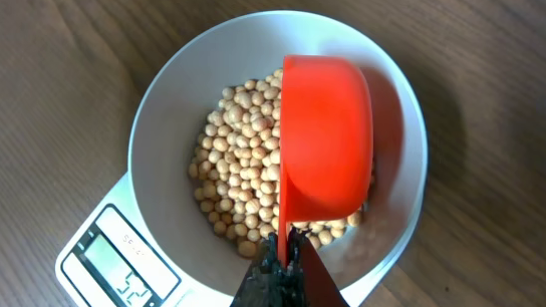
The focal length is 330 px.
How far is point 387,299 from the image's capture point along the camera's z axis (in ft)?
0.612

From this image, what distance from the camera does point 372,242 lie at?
0.129m

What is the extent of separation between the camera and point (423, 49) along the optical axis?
8.42 inches

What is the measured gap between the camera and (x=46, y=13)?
27.1 centimetres

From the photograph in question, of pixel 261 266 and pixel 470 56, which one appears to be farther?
pixel 470 56

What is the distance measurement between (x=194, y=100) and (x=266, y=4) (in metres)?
0.118

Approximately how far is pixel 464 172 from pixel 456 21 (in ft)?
0.334

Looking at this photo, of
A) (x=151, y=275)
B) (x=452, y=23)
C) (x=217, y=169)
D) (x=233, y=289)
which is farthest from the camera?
(x=452, y=23)

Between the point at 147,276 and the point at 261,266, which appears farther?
the point at 147,276

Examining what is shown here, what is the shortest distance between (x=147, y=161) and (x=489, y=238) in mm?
190

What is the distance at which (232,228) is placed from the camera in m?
0.162

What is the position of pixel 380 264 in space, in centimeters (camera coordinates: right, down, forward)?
(3.7, 3.8, 11.2)

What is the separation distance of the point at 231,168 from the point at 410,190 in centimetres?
8.4

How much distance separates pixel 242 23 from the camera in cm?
14.3

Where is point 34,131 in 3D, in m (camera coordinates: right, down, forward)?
(-0.182, -0.017, 0.248)

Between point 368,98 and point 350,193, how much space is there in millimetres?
31

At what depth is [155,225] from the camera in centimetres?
13.3

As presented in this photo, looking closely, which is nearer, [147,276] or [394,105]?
[394,105]

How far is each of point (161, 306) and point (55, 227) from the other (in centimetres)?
10.4

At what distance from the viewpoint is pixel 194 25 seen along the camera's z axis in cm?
24.5

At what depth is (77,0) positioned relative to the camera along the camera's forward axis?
0.268 m

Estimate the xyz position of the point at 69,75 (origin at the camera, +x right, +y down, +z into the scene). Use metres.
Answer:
(-0.159, -0.061, 0.254)

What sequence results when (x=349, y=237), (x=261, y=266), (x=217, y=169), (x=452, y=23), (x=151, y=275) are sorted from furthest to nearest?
(x=452, y=23) > (x=151, y=275) > (x=217, y=169) > (x=349, y=237) > (x=261, y=266)
